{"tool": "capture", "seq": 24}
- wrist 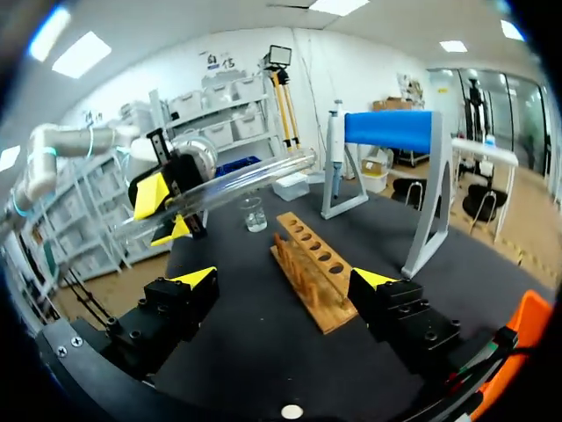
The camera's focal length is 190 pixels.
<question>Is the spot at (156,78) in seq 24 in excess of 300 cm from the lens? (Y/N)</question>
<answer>N</answer>
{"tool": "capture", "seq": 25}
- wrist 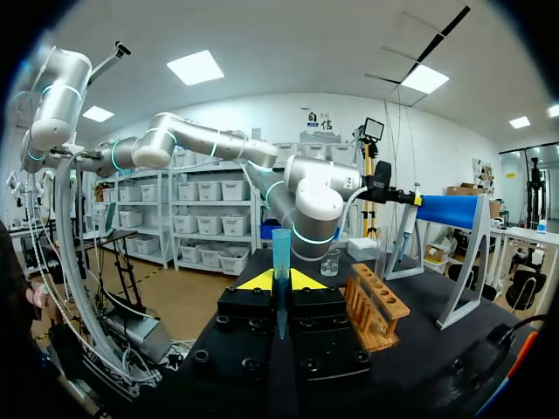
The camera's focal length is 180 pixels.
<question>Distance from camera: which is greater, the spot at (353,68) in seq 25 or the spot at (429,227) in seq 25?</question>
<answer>The spot at (429,227) in seq 25</answer>
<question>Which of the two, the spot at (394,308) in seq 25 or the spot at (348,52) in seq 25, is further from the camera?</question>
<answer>The spot at (348,52) in seq 25</answer>
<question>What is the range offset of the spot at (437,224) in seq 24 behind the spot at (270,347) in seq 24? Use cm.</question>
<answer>About 12.9 cm</answer>
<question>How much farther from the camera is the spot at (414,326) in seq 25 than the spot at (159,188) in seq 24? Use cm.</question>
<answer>11.9 cm</answer>
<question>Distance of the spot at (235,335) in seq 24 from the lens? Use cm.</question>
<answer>About 24.0 cm</answer>
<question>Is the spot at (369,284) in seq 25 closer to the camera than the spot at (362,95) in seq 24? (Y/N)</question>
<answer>Y</answer>
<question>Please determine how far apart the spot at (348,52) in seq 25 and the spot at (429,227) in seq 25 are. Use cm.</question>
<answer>About 260.2 cm</answer>
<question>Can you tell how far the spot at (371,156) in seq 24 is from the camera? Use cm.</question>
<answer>About 281.9 cm</answer>
